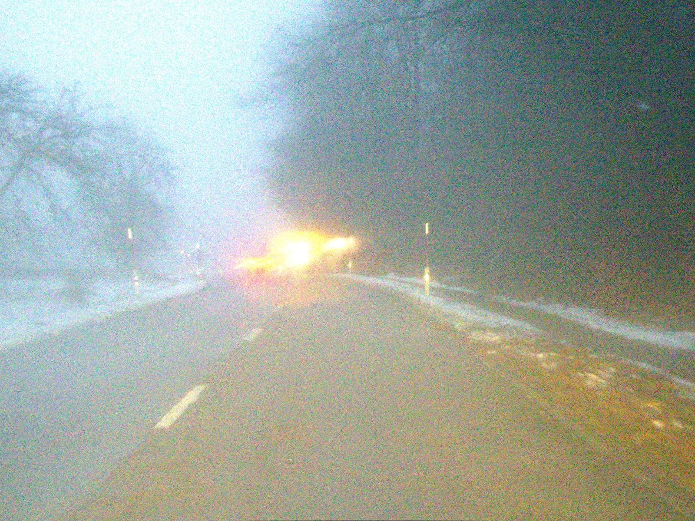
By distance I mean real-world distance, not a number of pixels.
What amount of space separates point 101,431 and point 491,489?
170 inches

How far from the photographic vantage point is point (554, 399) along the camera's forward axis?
15.3 m

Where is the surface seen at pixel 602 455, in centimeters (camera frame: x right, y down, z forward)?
(196, 149, 1141)

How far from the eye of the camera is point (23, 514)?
8.67 metres

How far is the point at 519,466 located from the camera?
10717mm

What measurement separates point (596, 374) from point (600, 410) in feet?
9.98

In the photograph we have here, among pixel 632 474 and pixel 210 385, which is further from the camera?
pixel 210 385

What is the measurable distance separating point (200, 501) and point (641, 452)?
3.91m

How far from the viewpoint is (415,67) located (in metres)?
28.4

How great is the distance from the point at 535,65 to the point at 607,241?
30.0 feet

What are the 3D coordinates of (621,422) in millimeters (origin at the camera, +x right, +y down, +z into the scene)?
(2432, 1430, 13183)

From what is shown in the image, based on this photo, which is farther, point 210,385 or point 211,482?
point 210,385

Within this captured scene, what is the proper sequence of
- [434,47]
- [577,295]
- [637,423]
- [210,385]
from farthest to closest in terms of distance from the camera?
[577,295] > [434,47] > [210,385] > [637,423]

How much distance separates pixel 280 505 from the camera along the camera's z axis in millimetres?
9021

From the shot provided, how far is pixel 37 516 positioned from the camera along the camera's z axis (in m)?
8.62

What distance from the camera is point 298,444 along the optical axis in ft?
38.4

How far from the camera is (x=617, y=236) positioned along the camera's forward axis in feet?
115

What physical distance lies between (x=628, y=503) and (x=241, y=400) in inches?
254

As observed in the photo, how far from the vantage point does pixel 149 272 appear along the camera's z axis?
4555 cm

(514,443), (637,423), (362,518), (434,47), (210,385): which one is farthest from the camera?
(434,47)

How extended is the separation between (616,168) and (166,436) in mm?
26359

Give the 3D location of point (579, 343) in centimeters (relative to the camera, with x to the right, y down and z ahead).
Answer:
(367, 130, 2352)

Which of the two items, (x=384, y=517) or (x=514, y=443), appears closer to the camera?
(x=384, y=517)
